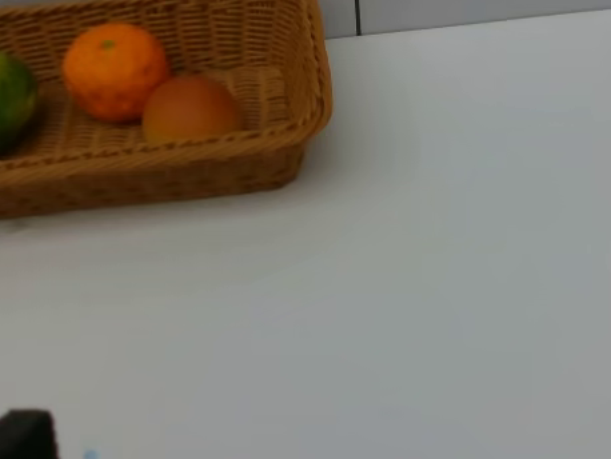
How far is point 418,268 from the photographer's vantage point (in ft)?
1.61

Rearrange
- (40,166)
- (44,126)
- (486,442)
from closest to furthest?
(486,442), (40,166), (44,126)

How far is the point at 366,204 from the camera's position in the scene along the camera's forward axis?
1.753 feet

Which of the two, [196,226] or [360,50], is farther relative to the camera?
[360,50]

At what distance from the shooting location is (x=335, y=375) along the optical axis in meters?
0.44

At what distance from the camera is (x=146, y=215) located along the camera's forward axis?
0.55 meters

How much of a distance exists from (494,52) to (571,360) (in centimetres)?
29.4

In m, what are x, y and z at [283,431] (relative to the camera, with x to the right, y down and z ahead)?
(-0.012, 0.106, 0.424)

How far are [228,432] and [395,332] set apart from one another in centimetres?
10.9

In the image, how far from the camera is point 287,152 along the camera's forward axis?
509 millimetres

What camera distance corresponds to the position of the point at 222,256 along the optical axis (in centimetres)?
51.6

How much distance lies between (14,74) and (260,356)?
0.27 meters

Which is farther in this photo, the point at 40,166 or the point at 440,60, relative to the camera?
the point at 440,60

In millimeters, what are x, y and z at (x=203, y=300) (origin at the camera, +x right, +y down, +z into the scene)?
(-62, 44, 492)

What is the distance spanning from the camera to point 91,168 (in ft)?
1.60

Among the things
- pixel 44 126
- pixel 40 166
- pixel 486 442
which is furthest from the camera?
pixel 44 126

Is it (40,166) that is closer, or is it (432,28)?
(40,166)

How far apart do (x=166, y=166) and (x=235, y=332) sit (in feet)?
0.36

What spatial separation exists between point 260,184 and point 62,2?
8.35 inches

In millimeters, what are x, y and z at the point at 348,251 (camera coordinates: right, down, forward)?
(27, 14, 508)

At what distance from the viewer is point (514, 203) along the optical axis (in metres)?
0.52

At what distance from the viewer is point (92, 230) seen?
1.789 ft

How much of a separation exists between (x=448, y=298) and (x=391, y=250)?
52 millimetres
